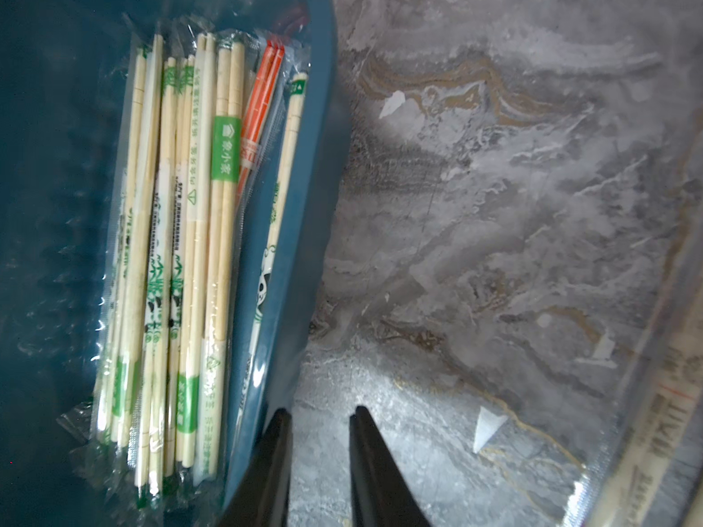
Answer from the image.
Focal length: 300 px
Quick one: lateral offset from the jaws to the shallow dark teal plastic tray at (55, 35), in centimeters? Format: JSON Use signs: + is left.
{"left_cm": 13.1}
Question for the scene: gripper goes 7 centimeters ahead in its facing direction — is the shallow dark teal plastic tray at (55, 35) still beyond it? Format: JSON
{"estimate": true}
